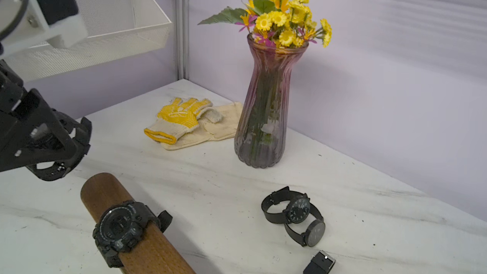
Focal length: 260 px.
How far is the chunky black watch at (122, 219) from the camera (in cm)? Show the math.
Physical span ~ 5.1 cm
Endpoints: (111, 206), (140, 241)
Span in the image = sqrt((140 - 111)**2 + (241 - 206)**2) = 45 px
Depth = focal length * physical span / span in the image = 260 * 5.1 / 45 = 29.5 cm
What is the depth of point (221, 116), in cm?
60.7
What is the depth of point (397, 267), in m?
0.38
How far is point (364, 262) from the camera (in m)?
0.38
